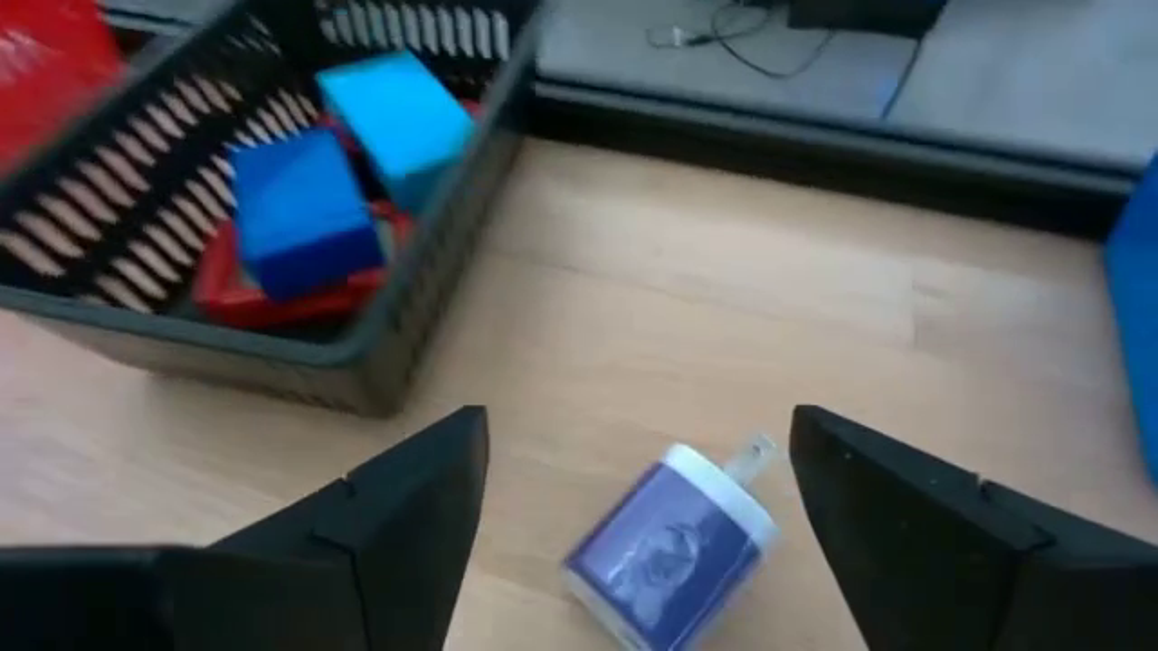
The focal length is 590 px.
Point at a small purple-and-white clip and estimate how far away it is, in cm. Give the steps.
Position in the image: (673, 543)
Edges: (634, 486), (740, 585)
Size in the image = √((740 - 634)² + (585 - 486)²) = 145 px
Physical size ≈ 2.7 cm
Depth = focal length · physical size / size in the image = 590 · 2.7 / 145 = 11.0 cm
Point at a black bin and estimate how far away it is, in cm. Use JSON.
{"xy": [384, 348], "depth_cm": 12.2}
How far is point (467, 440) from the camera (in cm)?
9.1
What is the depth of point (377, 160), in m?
0.174
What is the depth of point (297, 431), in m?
0.160
